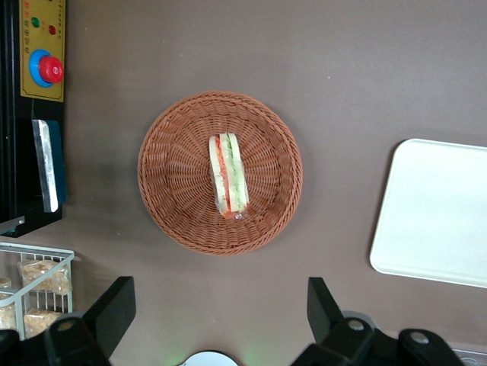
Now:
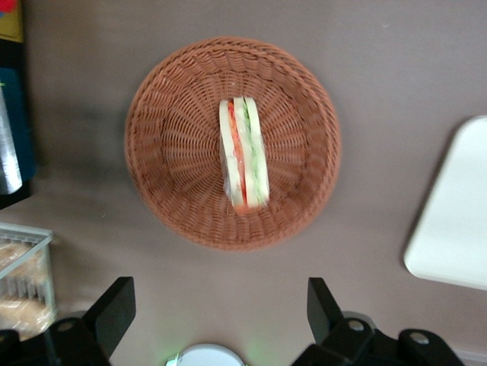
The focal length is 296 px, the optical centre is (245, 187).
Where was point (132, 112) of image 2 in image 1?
[143, 147]
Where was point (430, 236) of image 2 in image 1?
[387, 237]
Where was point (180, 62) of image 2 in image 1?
[179, 110]
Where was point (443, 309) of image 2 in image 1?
[410, 304]
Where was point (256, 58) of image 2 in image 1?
[234, 104]
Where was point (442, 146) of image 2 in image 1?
[385, 162]
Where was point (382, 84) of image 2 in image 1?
[332, 118]
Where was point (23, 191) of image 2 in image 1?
[58, 212]
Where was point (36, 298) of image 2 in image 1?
[60, 309]
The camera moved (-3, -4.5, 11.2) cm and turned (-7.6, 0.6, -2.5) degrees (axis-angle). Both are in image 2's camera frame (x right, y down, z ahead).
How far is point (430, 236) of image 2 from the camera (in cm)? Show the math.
In image 1: (387, 237)
Lens distortion: small
Without the rotation = (387, 237) rotated by (7.6, -0.6, 2.5) degrees = (380, 203)
Shift in x = 380 - 430 = -50 px
Pixels from centre = 380 - 245 = 135 px
Depth = (focal length * move right - pixels from centre * move ahead) / shift = (296 * (-3) - 135 * 11.2) / (-50) = (-888 - 1512) / (-50) = -2400 / (-50) = 48.0 cm
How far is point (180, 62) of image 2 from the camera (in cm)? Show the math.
In image 1: (179, 110)
Lens distortion: small
Without the rotation = (179, 110) rotated by (7.6, -0.6, 2.5) degrees = (177, 63)
Shift in x = 177 - 180 = -3 px, too small to triangulate
Depth ≈ 36.7 cm
